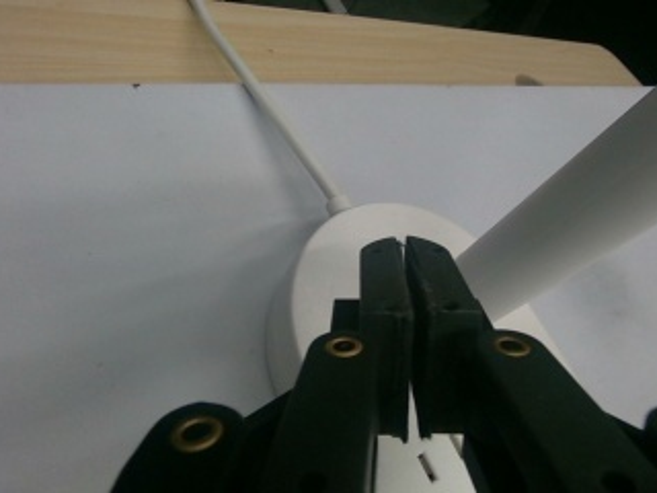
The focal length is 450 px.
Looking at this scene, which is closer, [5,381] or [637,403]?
[5,381]

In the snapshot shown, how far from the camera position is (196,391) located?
0.14 meters

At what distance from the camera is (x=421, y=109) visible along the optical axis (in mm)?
272

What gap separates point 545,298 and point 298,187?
13.9 centimetres

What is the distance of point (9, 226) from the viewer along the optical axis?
147 millimetres

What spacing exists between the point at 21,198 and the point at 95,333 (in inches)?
2.14

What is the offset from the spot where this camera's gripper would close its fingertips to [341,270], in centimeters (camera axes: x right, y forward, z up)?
(-1.3, 3.6, -0.1)

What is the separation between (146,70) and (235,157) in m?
0.09

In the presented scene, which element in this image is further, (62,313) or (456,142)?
(456,142)

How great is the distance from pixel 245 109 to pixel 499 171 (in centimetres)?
15.7

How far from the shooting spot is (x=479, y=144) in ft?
0.91

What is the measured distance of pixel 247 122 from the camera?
210 mm

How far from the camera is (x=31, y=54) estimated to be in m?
0.21

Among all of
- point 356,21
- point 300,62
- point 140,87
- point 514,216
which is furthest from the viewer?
point 356,21

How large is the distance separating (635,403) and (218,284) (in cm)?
20.7

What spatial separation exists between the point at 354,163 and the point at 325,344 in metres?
0.16

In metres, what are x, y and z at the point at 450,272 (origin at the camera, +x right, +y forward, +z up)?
(0.024, 0.086, -0.005)

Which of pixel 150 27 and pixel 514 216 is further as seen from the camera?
pixel 150 27

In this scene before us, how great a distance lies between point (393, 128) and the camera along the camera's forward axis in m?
0.25

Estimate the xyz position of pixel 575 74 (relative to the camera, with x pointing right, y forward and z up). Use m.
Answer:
(0.268, 0.462, 0.186)

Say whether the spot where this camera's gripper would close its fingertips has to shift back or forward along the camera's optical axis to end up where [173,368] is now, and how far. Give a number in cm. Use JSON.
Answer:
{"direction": "forward", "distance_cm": 3.1}

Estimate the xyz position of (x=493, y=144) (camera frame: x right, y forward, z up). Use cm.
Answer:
(10.8, 28.3, 6.6)

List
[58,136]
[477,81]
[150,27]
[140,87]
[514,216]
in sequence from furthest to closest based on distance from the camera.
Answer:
[477,81]
[150,27]
[140,87]
[58,136]
[514,216]

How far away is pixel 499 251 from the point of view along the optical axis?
0.360 feet

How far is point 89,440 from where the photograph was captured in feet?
0.41

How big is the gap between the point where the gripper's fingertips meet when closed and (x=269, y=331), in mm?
60

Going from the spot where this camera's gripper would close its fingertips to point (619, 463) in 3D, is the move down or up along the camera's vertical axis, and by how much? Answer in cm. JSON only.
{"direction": "down", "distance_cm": 1.7}
